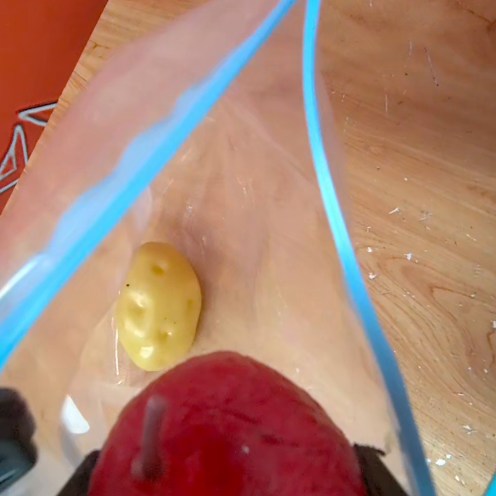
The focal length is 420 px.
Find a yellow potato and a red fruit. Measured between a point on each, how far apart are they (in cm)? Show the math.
Yellow potato: at (159, 304), depth ≈ 33.0 cm
Red fruit: at (216, 452), depth ≈ 7.5 cm
Difference across the image ≈ 5.7 cm
Depth difference = 33.0 - 7.5 = 25.5 cm
Total distance = sqrt(difference across the image^2 + depth difference^2) = sqrt(5.7^2 + 25.5^2) = 26.1 cm
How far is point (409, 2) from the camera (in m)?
0.33
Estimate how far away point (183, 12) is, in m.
0.45
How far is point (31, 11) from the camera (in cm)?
51.3
